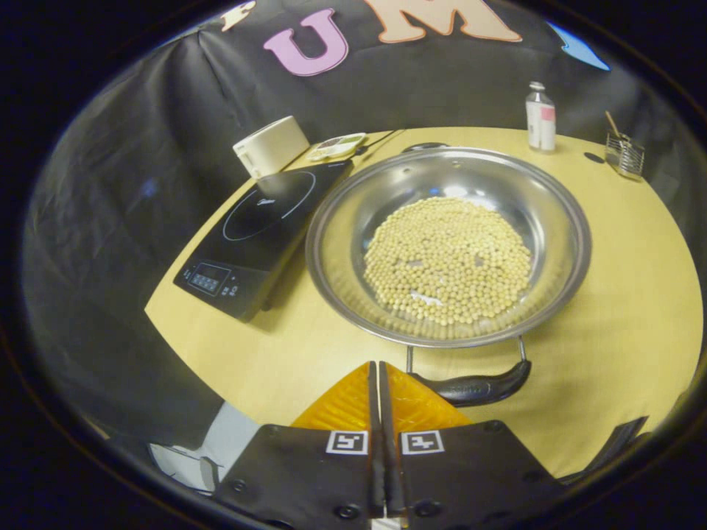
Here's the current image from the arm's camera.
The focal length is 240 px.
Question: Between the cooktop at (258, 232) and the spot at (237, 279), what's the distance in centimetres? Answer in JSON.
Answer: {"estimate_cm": 9.8}

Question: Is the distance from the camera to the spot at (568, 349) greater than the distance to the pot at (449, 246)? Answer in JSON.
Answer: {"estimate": false}

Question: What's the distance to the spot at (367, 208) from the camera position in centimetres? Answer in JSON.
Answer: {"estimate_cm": 31.6}

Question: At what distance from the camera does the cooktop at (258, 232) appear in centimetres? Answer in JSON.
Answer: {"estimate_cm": 35.1}

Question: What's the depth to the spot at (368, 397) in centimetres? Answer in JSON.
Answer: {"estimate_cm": 9.8}

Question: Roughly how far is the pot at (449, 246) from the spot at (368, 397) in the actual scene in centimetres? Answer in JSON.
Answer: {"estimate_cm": 21.6}

